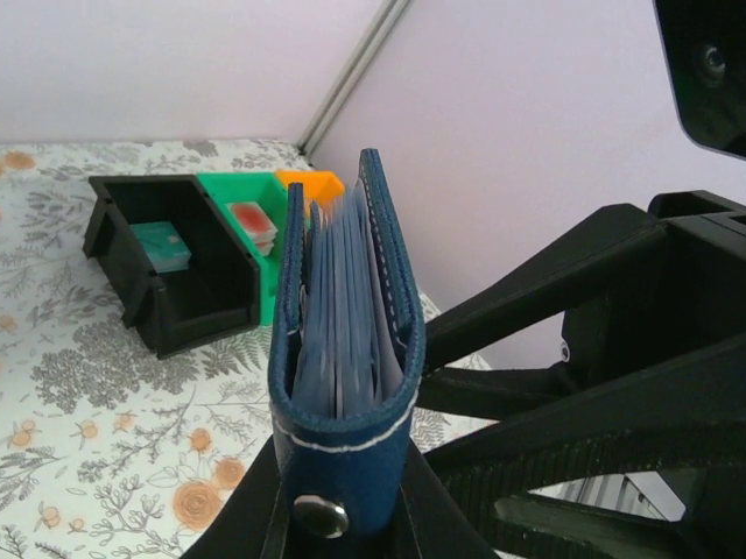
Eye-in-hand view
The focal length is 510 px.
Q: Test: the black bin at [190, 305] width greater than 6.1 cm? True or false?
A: true
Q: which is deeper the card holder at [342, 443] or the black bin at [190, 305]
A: the black bin
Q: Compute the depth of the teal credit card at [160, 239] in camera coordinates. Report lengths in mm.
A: 553 mm
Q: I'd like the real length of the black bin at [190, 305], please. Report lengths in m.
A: 0.185 m
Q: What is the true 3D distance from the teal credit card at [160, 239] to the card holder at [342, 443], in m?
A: 0.539 m
